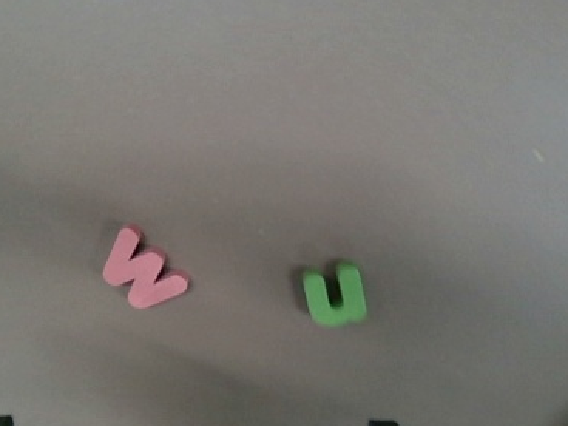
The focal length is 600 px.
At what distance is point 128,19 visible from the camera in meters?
0.222

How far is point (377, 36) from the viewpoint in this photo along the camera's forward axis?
0.753 feet

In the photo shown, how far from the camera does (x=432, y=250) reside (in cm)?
25.2

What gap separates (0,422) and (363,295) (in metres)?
0.156

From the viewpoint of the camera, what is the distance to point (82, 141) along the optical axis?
23.2cm

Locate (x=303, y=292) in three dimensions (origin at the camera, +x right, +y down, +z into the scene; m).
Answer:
(0.008, 0.034, 0.254)

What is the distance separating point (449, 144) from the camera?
24.2 cm

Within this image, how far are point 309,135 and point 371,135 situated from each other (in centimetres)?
2.4

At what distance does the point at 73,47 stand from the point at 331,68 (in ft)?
0.325

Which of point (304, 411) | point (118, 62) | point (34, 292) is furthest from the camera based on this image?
point (304, 411)

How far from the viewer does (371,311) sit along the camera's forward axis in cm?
25.8

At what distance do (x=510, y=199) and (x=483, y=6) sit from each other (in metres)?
0.076

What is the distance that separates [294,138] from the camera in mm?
237

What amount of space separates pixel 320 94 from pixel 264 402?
136 mm

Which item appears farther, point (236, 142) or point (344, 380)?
point (344, 380)

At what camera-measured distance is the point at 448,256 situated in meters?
0.254

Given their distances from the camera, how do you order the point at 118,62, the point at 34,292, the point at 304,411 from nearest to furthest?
the point at 118,62, the point at 34,292, the point at 304,411

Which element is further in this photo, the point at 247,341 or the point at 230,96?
the point at 247,341

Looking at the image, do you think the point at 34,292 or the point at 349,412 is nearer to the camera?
the point at 34,292

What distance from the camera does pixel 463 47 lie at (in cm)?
23.3

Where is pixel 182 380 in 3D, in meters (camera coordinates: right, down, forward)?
(-0.045, 0.074, 0.261)

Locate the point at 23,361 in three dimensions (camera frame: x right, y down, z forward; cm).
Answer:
(-11.5, 6.6, 25.4)

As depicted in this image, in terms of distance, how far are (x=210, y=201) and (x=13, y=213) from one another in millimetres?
82
